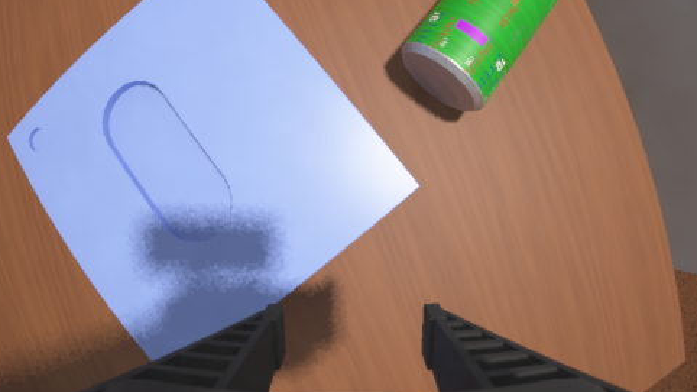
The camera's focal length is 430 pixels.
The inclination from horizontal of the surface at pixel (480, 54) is 15 deg.
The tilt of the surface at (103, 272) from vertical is 90 deg.
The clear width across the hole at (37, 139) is 1.7 centimeters.
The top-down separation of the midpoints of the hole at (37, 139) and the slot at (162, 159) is 10.7 centimeters.
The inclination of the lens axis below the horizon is 88 deg.
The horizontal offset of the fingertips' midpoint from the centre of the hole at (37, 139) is 23.7 centimeters.
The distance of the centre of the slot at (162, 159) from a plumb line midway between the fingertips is 13.5 centimeters.
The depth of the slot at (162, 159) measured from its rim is 0.9 centimeters.
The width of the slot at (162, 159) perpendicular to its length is 5.1 centimeters.
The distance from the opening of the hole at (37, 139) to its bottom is 0.5 centimeters.
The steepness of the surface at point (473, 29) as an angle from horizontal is 7 deg.
